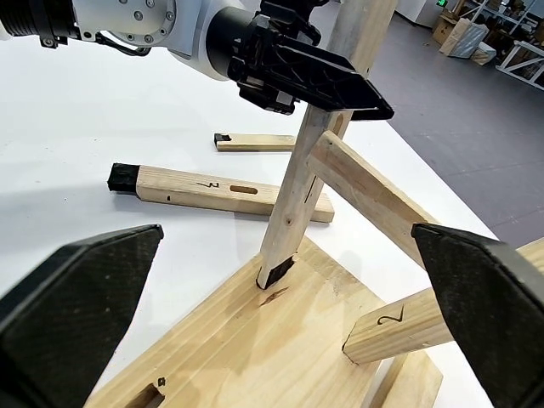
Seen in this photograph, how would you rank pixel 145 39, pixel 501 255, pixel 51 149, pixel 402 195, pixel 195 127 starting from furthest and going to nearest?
pixel 195 127
pixel 51 149
pixel 145 39
pixel 402 195
pixel 501 255

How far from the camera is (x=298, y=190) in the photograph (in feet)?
0.63

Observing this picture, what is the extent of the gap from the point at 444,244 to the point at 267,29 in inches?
6.40

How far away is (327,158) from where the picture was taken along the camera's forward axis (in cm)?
16.3

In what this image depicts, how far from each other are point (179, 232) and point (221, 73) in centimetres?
15.7

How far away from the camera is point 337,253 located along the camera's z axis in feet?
1.00

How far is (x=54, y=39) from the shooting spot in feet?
0.64

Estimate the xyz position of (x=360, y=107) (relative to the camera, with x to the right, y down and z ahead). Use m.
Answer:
(0.047, -0.065, 0.153)

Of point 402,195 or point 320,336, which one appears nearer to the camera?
point 402,195

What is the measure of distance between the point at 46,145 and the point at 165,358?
279 millimetres

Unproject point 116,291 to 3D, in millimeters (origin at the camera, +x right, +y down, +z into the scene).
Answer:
(-46, 21, 73)

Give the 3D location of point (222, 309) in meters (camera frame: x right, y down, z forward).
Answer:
(-0.050, 0.078, 0.216)

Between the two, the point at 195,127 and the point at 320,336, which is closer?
the point at 320,336

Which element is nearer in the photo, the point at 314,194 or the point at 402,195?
the point at 402,195

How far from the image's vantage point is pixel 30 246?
0.733ft

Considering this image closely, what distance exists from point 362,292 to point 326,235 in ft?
0.29

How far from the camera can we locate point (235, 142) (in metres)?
0.37

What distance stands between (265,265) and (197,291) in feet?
0.22

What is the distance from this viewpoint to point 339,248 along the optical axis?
0.31m

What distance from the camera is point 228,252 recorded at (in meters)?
0.27

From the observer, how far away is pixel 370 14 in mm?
143

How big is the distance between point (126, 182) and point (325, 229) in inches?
9.03

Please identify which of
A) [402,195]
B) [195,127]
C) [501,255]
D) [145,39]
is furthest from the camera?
[195,127]
